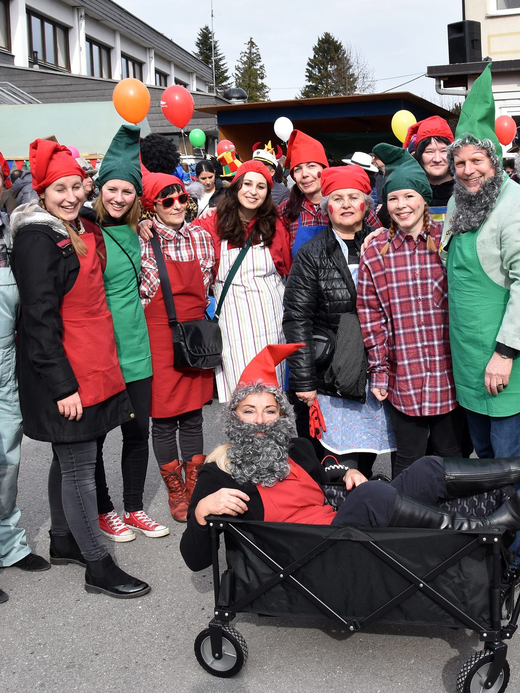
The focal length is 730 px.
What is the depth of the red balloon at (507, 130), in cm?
917.2
